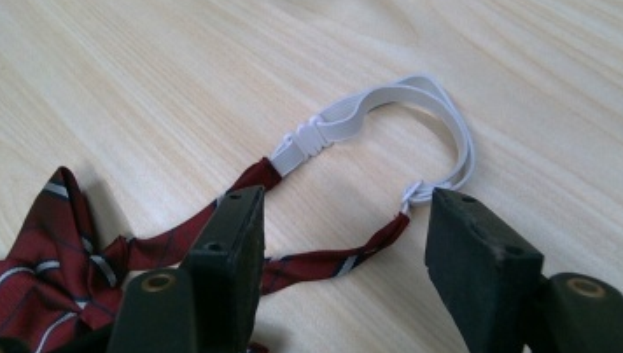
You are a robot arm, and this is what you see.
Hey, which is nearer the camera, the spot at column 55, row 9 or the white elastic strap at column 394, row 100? The white elastic strap at column 394, row 100 is closest.
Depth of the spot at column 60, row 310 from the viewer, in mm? Depth: 147 millimeters.
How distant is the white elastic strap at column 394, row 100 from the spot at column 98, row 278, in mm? Roughly 136 millimeters in a straight line.
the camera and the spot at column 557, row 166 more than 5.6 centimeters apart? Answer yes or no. Yes
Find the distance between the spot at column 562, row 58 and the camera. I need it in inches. 5.9 inches or so.
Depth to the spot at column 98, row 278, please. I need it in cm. Depth: 14.5 centimeters.
